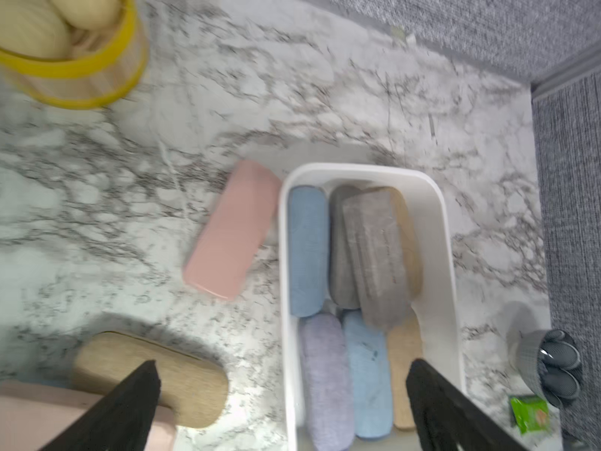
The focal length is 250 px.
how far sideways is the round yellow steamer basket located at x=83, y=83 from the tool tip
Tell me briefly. 202 mm to the left or so.
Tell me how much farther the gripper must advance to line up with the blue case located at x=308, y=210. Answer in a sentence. That'd be 229 mm.
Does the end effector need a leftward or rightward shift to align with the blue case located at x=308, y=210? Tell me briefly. right
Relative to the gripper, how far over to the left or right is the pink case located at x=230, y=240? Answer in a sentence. That's 54 mm to the left.
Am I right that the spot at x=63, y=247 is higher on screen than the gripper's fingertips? Yes.
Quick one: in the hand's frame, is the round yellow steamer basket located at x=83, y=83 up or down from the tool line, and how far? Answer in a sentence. Shift 97 mm up.
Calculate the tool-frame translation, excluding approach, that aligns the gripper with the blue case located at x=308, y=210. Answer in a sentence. Go 40 mm to the right and 35 mm down.
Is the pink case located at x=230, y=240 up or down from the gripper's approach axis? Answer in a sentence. You'd move down.
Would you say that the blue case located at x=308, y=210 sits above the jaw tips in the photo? Yes.
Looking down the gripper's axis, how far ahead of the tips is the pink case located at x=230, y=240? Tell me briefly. 198 mm ahead.
